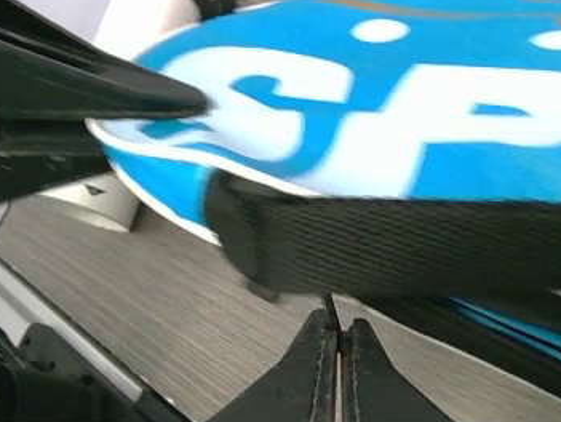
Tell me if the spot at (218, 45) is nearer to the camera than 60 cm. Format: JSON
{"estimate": true}

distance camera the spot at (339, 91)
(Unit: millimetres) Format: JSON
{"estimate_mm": 213}

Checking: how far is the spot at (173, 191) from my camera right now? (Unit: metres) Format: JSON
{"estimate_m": 0.162}

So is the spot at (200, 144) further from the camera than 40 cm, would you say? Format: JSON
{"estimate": false}

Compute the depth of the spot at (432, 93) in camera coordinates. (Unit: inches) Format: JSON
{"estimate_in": 8.0}

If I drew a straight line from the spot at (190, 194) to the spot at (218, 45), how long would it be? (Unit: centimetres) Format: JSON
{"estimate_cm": 12.1}

